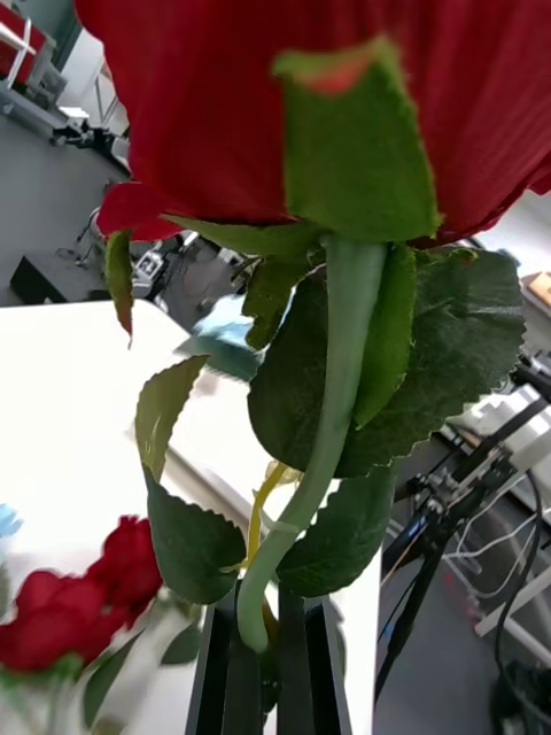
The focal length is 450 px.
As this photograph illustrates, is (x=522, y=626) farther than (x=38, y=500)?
Yes

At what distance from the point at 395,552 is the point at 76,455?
2.821 ft

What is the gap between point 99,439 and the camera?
583mm

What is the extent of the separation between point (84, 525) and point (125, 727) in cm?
18.6

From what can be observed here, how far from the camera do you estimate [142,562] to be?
15.60 inches

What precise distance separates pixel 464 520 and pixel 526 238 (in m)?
5.068

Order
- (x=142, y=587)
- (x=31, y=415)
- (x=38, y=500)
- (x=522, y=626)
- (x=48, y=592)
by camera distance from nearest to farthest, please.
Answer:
(x=48, y=592), (x=142, y=587), (x=38, y=500), (x=31, y=415), (x=522, y=626)

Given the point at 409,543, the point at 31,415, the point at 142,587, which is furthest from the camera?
the point at 409,543

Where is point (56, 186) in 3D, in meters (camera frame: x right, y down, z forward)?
(-1.882, -1.580, 3.891)

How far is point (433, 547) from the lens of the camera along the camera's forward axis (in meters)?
1.098

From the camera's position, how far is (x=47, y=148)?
4.665m

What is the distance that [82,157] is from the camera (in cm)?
532.6

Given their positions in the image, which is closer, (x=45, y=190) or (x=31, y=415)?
(x=31, y=415)

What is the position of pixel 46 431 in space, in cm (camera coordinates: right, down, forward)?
(-27.0, 7.6, 53.4)

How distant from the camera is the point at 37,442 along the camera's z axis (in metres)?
0.513

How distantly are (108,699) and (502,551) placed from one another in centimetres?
374.2

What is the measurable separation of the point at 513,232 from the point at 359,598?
557.6 cm

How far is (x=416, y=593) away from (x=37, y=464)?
119.7cm

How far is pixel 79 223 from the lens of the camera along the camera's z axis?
140.16 inches

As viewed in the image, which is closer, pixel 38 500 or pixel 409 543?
pixel 38 500

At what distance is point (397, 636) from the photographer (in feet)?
4.508

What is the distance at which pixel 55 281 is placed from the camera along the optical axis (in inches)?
84.57

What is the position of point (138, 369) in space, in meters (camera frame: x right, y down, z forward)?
(-0.234, 0.003, 0.785)
